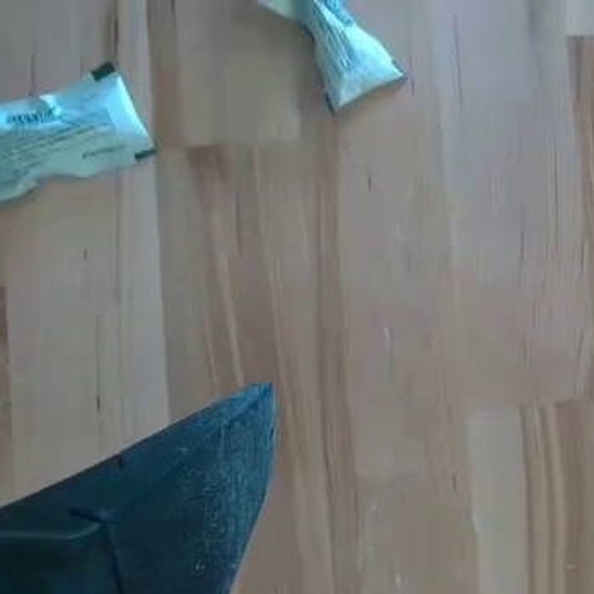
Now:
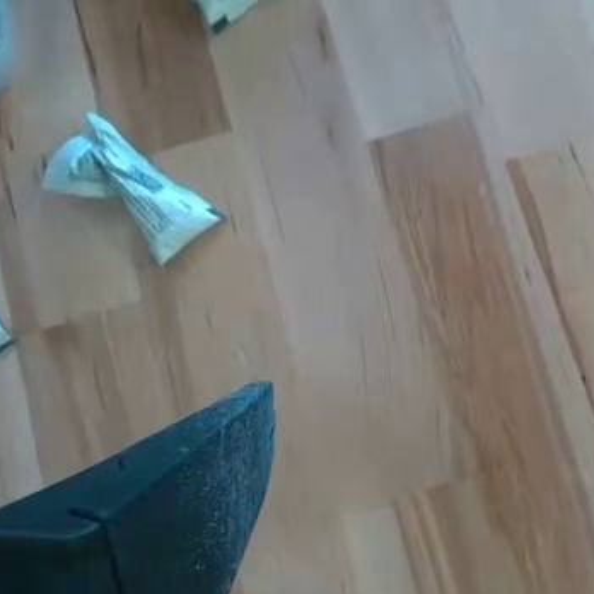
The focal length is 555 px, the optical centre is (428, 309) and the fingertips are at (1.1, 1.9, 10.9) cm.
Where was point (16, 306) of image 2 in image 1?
[160, 114]
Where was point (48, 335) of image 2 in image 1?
[193, 154]
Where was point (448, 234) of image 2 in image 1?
out of view
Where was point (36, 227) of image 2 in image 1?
[197, 32]
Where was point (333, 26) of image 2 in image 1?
out of view
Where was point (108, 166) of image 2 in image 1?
out of view
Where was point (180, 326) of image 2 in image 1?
[338, 181]
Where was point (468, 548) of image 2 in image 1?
[583, 469]
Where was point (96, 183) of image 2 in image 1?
out of view
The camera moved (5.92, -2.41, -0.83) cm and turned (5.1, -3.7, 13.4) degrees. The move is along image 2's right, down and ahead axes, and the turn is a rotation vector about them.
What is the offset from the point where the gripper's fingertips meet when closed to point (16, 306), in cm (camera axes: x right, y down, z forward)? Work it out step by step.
In image 1: (160, 114)
Lens distortion: small
Corrected for the turn = (160, 114) rotated by (-5.1, 3.7, -13.4) degrees = (178, 232)
Disparity in x = 178 - 16 = 162 px
Pixels from centre = 178 - 428 = -250 px
Depth = (focal length * move right - pixels from centre * move ahead) / disparity = (555 * 5.92 - (-250) * (-0.83)) / 162 = (3285.6 - 207.5) / 162 = 3078.1 / 162 = 19.0 cm
Right of the camera ~ -14.3 cm
Down from the camera ~ -0.1 cm
From the fingertips = (right, down, depth) - fingertips = (-14.3, -0.1, 19.0) - (1.1, 1.9, 10.9) = (-15.4, -2.0, 8.1) cm
Between the fingers? no
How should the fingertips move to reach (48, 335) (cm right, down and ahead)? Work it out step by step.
In image 1: (193, 154)
Lens distortion: small
Corrected for the turn = (193, 154) rotated by (-5.1, 3.7, -13.4) degrees = (215, 261)
Disparity in x = 215 - 48 = 167 px
Pixels from centre = 215 - 428 = -213 px
Depth = (focal length * move right - pixels from centre * move ahead) / disparity = (555 * 5.92 - (-213) * (-0.83)) / 167 = (3285.6 - 176.79) / 167 = 3108.81 / 167 = 18.6 cm
Right of the camera ~ -12.9 cm
Down from the camera ~ 0.9 cm
From the fingertips = (right, down, depth) - fingertips = (-12.9, 0.9, 18.6) - (1.1, 1.9, 10.9) = (-14.0, -1.0, 7.7) cm
Between the fingers? no
